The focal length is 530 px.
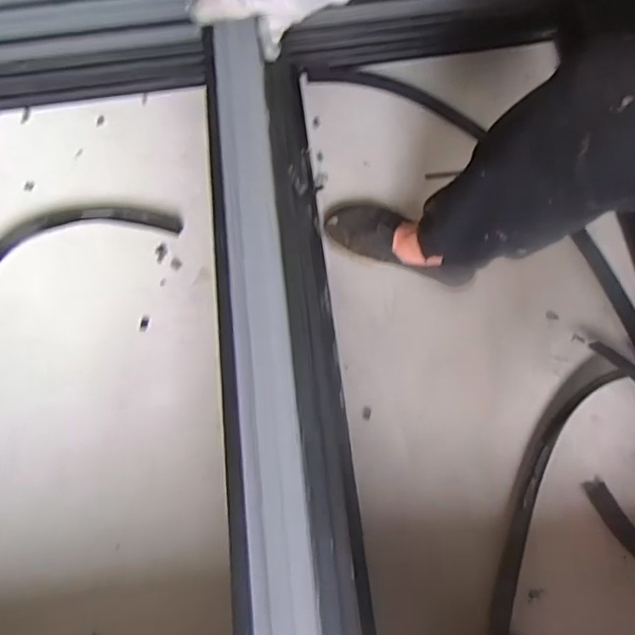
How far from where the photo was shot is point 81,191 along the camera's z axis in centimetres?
95.7

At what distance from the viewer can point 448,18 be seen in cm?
84.2

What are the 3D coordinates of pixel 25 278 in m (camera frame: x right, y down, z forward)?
(-0.483, -0.066, 0.901)

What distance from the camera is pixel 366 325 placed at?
0.886 metres

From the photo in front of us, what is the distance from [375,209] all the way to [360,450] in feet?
1.272

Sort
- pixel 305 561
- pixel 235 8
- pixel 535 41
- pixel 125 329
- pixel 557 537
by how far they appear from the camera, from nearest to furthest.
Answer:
pixel 235 8 < pixel 305 561 < pixel 557 537 < pixel 125 329 < pixel 535 41

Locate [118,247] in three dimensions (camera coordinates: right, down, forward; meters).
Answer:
(-0.337, -0.120, 0.914)

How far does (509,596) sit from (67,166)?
39.42 inches

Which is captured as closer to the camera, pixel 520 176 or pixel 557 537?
pixel 520 176

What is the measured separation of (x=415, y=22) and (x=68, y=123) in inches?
26.10

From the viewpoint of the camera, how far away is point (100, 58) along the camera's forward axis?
0.868 meters

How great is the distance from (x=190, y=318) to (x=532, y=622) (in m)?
0.648

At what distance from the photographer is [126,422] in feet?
2.691

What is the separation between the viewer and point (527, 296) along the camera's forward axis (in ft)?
2.823

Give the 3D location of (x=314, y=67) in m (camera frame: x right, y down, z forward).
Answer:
(-0.006, -0.485, 1.007)

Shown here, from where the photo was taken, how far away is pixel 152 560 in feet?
2.512

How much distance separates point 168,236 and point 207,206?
86mm

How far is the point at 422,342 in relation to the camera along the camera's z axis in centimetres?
88.9

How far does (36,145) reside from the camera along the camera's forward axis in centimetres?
100.3

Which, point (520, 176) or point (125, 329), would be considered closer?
point (520, 176)

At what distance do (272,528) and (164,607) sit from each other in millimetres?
207

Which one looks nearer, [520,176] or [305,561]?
[520,176]

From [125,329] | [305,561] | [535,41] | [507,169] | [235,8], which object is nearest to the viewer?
[235,8]
